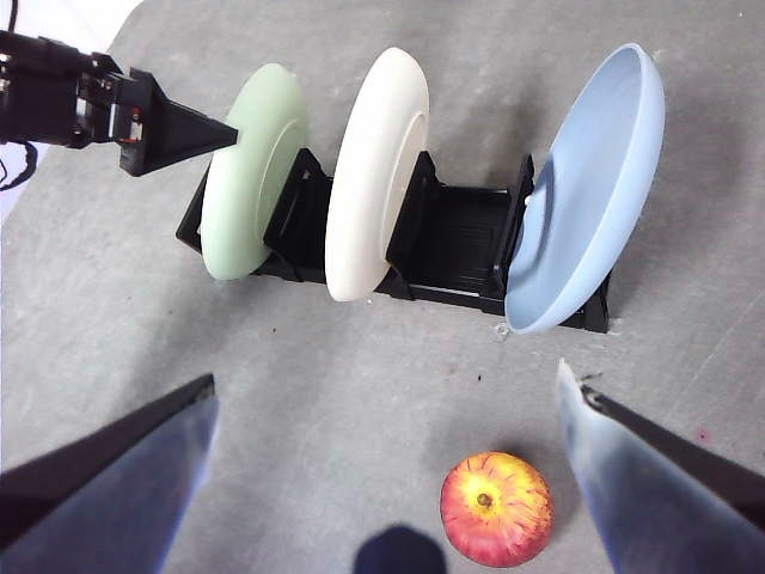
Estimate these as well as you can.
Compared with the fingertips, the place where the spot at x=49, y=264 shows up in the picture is higher.
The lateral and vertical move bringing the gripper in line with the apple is 67 mm to the right and 179 mm down.
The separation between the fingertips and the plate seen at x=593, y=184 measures 309 mm.
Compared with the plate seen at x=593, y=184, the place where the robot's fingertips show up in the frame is lower.
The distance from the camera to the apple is 346 mm.
